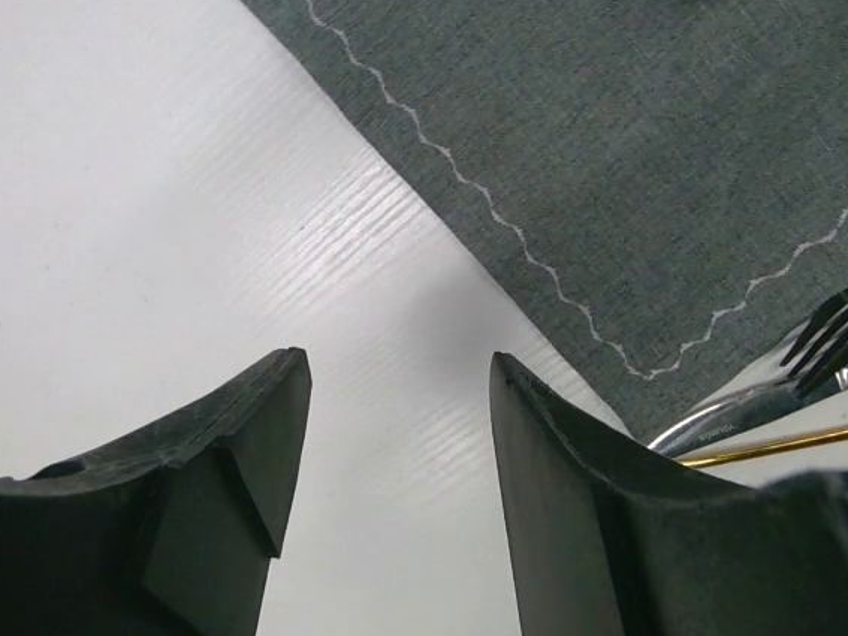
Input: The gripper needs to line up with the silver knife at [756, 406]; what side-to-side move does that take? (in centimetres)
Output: 15.0 to the right
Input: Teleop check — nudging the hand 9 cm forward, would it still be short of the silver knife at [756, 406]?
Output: no
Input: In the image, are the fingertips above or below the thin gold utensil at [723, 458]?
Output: above
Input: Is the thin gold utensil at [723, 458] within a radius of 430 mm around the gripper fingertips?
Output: yes
